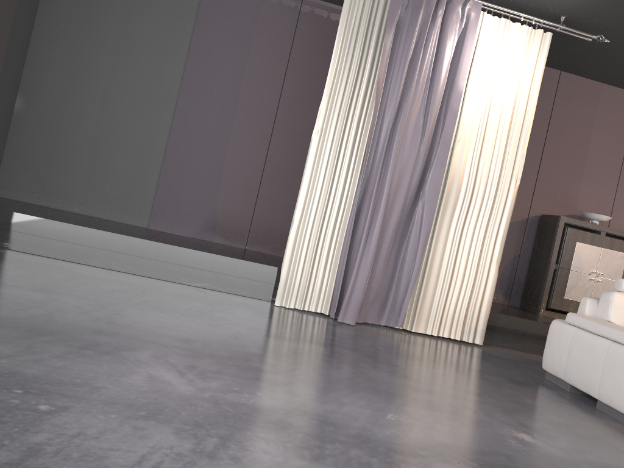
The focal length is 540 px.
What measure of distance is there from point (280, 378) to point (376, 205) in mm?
2113

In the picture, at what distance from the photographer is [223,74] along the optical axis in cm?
549

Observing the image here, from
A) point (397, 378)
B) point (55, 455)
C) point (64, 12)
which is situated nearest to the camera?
point (55, 455)

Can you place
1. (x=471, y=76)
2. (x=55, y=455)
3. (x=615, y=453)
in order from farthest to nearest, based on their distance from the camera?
1. (x=471, y=76)
2. (x=615, y=453)
3. (x=55, y=455)

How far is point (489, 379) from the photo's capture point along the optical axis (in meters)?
3.59

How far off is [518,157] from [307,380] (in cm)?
309

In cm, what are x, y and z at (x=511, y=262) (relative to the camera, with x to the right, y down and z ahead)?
(223, 62, 604)

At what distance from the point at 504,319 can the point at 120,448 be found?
408 centimetres

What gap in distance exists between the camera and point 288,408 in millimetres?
2249

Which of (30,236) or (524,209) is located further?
(524,209)

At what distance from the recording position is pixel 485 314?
476 centimetres

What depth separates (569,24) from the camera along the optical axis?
4.89 metres

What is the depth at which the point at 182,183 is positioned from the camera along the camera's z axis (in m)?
5.46

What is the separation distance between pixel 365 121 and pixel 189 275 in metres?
1.96

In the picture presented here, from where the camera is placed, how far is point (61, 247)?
14.2ft

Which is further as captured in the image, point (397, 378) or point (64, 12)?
point (64, 12)

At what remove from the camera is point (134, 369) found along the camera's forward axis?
229 centimetres

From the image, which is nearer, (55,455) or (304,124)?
(55,455)

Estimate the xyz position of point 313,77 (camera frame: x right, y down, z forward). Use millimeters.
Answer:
(16, -1354, 5637)

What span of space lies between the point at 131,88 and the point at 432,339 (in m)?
3.74

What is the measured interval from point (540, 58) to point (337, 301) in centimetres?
281

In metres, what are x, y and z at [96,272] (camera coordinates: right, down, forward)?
(-1.66, 0.50, 4.16)

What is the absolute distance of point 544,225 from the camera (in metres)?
5.93
